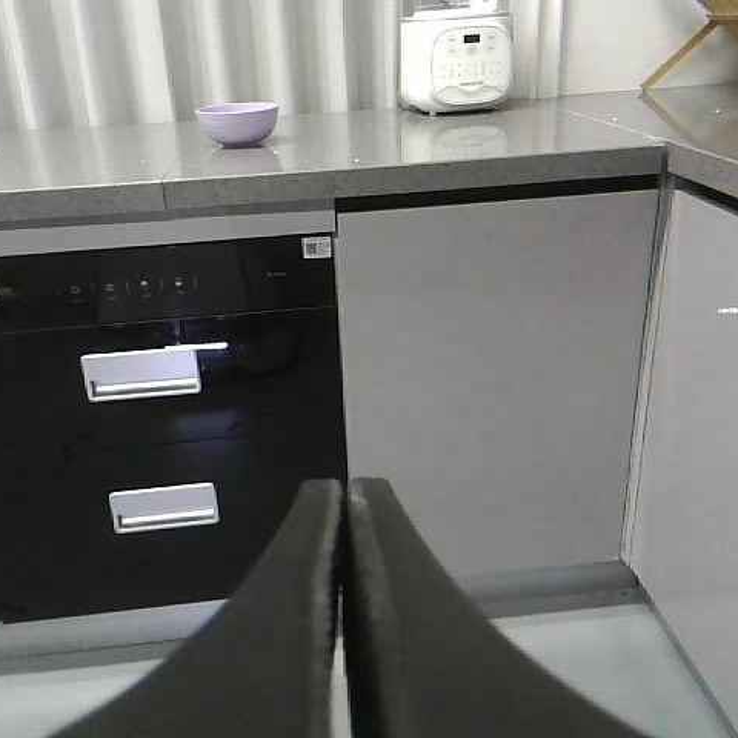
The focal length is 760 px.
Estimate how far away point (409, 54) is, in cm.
137.6
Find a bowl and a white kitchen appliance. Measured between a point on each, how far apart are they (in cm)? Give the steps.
Bowl: pixel (236, 123), depth ≈ 118.3 cm
White kitchen appliance: pixel (455, 42), depth ≈ 134.6 cm
Difference across the image ≈ 40.8 cm
Depth difference = 134.6 - 118.3 = 16.3 cm
Total distance = sqrt(difference across the image^2 + depth difference^2) = sqrt(40.8^2 + 16.3^2) = 43.9 cm
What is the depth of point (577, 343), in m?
1.157
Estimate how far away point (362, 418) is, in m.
1.185
